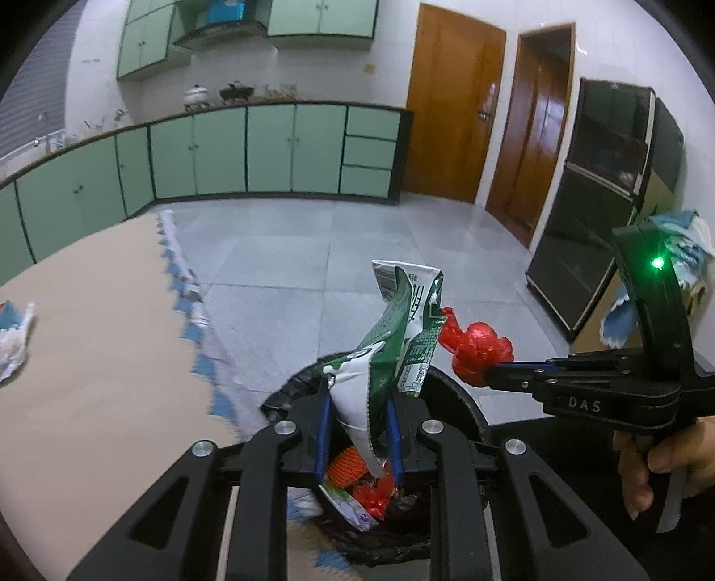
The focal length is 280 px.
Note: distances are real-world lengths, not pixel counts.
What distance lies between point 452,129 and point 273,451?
8.939 ft

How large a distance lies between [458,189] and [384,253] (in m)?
1.598

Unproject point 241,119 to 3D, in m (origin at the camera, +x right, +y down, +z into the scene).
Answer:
(-0.832, -1.320, 1.506)

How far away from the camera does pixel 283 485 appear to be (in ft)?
0.197

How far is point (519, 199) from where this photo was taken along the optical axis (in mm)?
2169

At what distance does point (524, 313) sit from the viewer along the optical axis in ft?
3.662

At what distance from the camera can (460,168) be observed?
89.78 inches

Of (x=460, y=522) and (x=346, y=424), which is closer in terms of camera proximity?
(x=460, y=522)

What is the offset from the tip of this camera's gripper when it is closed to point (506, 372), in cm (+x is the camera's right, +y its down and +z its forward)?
(10.8, 1.5, 4.2)

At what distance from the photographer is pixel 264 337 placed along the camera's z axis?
858mm

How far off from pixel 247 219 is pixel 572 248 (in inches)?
71.31

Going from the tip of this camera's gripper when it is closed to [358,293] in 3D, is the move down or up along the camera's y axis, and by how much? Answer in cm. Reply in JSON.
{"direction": "up", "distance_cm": 7.8}

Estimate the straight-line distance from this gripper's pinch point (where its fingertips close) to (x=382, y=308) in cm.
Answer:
91.1

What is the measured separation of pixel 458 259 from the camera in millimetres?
1439

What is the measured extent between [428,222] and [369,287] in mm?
982

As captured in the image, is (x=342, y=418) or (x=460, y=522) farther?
(x=342, y=418)

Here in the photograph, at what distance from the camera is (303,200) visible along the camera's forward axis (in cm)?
190.7

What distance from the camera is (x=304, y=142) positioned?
1668 mm

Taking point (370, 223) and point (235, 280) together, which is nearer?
point (235, 280)

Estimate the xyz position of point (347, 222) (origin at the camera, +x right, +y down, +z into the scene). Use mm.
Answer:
(-60, -502, 1639)

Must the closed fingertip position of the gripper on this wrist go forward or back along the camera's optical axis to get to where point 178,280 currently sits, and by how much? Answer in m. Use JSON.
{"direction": "forward", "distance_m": 0.097}

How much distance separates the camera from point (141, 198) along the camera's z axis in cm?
159.5

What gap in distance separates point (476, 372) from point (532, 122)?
274.3cm

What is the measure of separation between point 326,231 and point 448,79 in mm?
1879

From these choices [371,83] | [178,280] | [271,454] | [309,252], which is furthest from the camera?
[371,83]

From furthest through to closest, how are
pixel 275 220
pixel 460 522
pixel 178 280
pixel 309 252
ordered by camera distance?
pixel 275 220 > pixel 309 252 > pixel 178 280 > pixel 460 522

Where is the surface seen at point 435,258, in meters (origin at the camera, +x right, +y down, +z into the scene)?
(0.417, -0.243, 1.407)
